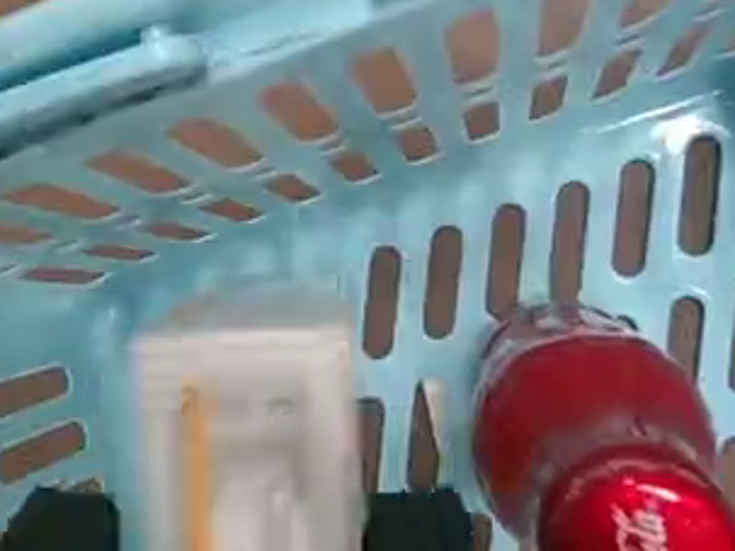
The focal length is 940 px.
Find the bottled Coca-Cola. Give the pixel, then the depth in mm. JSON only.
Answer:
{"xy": [607, 476], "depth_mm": 137}

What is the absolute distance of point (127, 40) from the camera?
15.1cm

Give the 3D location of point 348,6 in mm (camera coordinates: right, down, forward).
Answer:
(-3, -45, 154)

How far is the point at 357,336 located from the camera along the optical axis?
1.068 feet

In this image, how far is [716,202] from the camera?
310mm

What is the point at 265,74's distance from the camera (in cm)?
16.6

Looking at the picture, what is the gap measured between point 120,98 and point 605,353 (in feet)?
0.347

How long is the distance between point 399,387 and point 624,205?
0.317 ft

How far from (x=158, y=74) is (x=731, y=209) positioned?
0.719ft

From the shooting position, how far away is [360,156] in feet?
0.862

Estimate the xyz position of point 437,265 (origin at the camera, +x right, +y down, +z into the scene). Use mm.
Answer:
(23, -4, 322)

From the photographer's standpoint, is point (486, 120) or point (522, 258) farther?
point (522, 258)

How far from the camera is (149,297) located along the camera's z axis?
1.085ft

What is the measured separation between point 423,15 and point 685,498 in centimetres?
8.7

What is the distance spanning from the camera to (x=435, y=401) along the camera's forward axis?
0.324 metres

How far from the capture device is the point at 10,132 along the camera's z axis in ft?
0.524

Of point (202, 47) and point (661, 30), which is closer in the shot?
point (202, 47)

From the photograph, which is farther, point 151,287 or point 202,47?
point 151,287
